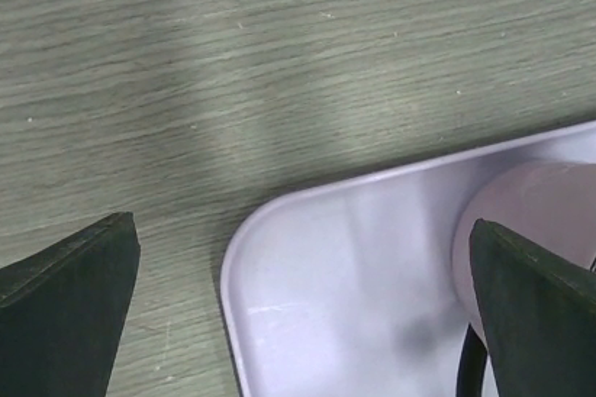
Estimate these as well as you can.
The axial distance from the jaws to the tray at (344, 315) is 2.1 centimetres.
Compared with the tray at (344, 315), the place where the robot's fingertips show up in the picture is higher.
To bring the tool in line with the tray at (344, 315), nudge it right.
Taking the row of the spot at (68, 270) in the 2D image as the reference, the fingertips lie above it.
